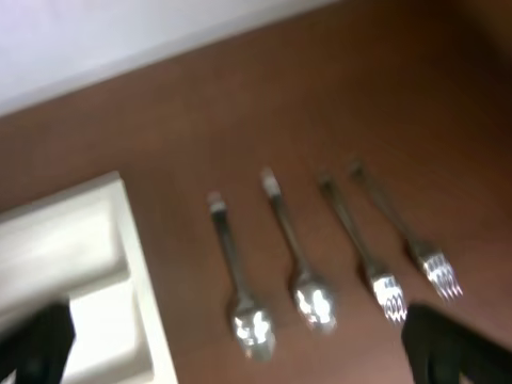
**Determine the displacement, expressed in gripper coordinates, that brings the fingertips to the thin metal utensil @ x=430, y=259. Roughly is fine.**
Right 22 cm, down 16 cm, forward 25 cm

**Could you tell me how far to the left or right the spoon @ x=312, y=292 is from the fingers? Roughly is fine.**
Right 9 cm

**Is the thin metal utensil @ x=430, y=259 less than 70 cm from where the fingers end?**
Yes

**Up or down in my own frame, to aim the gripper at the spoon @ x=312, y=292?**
Down

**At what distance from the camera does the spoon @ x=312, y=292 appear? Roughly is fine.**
39 cm

